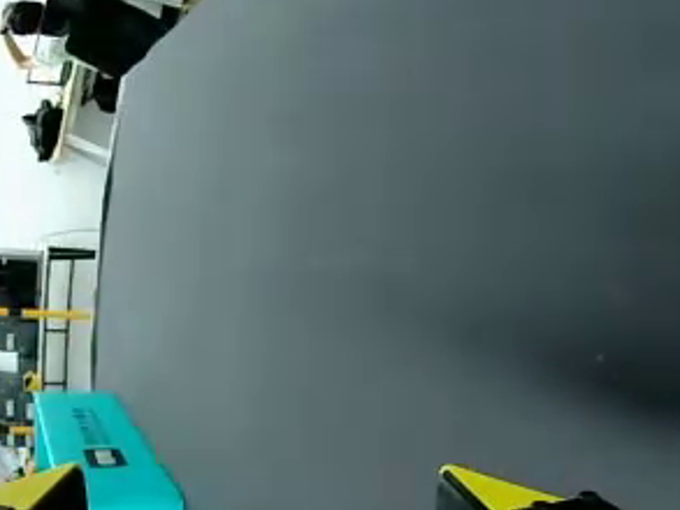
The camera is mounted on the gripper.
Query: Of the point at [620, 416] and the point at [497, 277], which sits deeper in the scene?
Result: the point at [497, 277]
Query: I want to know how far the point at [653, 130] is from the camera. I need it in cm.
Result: about 19.1 centimetres
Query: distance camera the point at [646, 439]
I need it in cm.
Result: about 17.8 centimetres
